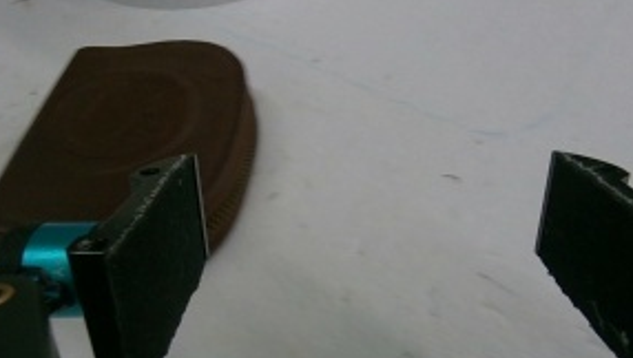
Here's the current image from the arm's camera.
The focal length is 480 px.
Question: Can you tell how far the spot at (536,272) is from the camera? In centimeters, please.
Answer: 16.0 centimeters

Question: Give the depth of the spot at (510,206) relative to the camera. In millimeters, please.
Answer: 178 millimeters

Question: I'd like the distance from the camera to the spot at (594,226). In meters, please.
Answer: 0.090 meters

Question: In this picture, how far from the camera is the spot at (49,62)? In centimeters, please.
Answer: 25.4 centimeters

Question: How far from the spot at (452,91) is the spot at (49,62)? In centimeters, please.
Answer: 20.3 centimeters

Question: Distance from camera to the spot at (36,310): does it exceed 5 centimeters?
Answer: yep

